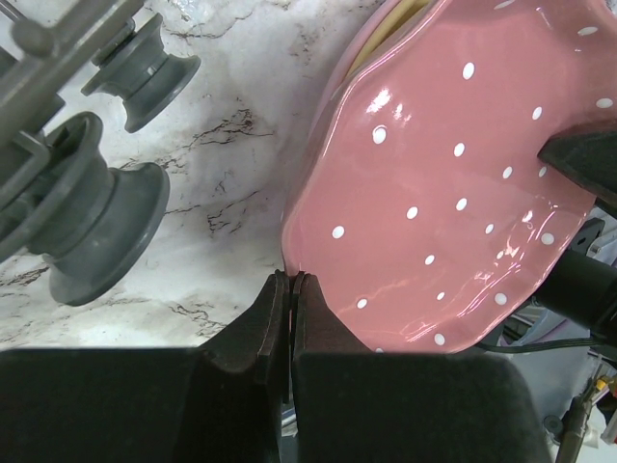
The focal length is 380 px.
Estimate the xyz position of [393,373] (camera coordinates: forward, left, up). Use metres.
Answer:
(0.032, -0.007, -0.012)

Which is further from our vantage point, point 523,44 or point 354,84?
point 523,44

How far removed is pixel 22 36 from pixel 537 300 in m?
0.423

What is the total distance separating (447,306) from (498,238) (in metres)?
0.050

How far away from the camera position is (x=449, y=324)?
0.230 m

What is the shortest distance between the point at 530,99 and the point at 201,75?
0.491 feet

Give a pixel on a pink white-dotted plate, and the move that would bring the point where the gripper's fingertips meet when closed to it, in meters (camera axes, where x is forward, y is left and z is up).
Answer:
(435, 193), offset (0.031, -0.066, 0.039)

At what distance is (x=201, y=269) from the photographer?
18.3 cm

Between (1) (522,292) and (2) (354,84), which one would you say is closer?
(2) (354,84)

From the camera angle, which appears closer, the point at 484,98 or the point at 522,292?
the point at 484,98

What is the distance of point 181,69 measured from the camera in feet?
0.331

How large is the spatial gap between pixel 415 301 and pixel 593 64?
0.462 ft

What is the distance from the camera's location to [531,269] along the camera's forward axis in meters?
0.233

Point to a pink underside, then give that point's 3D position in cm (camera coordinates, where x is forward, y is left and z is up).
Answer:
[424, 145], at (16.3, -4.9, 3.9)

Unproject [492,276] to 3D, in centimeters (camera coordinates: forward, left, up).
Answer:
(23.3, -11.2, -2.5)

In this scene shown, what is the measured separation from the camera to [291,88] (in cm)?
16.8

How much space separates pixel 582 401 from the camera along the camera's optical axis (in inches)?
26.89

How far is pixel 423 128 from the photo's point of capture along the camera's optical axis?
158 millimetres

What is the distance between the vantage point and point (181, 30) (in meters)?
0.137
